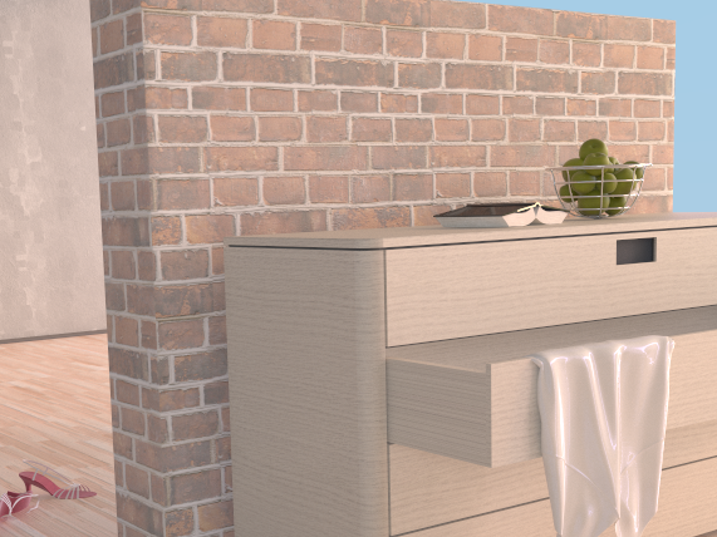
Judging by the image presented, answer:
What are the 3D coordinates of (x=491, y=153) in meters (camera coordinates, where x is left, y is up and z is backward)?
(-0.28, 0.24, -2.40)

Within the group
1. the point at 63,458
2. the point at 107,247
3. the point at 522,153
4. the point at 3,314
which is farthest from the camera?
the point at 3,314

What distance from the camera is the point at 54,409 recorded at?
3627 millimetres

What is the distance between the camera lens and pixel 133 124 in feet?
6.32

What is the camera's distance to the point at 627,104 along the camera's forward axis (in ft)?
8.71

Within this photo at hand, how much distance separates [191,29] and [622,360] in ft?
3.00

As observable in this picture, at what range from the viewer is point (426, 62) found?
2274mm

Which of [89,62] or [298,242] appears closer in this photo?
[298,242]

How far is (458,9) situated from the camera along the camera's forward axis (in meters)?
2.32

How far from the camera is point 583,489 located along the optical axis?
5.20ft

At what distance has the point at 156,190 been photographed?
191cm

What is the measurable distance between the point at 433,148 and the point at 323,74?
1.00ft

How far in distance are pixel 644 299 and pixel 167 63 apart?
92cm

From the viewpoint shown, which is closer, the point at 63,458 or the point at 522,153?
the point at 522,153

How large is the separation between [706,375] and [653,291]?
0.28m

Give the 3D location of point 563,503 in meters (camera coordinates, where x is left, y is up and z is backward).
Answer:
(-0.28, -0.32, -1.54)

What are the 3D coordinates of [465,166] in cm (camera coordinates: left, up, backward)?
(-22, 21, -235)

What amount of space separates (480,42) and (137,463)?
3.63 feet

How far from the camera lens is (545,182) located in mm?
2500

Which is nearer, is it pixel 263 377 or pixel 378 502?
pixel 378 502

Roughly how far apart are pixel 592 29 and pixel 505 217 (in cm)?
83

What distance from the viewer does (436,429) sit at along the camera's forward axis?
1571mm

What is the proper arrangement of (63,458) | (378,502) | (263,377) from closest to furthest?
(378,502) → (263,377) → (63,458)
